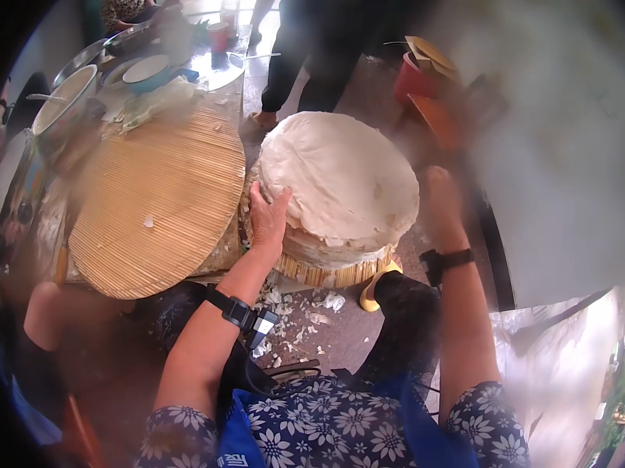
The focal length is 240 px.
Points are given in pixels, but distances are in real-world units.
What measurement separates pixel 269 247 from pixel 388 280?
1.513ft

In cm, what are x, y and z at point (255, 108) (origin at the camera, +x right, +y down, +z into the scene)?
(-29.7, -61.7, 104.9)

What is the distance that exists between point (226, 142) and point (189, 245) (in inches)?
8.23

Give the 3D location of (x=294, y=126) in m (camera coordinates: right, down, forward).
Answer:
(-0.044, -0.239, 0.495)

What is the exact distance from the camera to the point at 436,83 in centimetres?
99.9

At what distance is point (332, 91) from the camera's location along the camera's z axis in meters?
0.72

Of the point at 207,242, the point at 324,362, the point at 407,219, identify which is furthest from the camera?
the point at 324,362

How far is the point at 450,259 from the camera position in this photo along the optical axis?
0.36 meters

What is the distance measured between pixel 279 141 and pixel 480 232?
1.16 m

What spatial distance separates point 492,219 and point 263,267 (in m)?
1.24

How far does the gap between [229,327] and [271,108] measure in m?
0.94

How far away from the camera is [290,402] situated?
0.25m

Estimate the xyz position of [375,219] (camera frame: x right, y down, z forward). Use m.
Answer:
(0.120, -0.028, 0.449)

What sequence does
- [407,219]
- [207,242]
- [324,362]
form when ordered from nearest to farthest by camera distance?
1. [207,242]
2. [407,219]
3. [324,362]

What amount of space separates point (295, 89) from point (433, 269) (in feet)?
2.93

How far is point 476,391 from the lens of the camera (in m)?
0.18

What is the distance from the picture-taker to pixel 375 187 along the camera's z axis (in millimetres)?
484

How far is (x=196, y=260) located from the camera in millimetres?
346

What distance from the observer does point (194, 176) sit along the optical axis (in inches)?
15.25

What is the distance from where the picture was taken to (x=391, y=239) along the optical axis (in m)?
0.46

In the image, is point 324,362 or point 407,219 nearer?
point 407,219
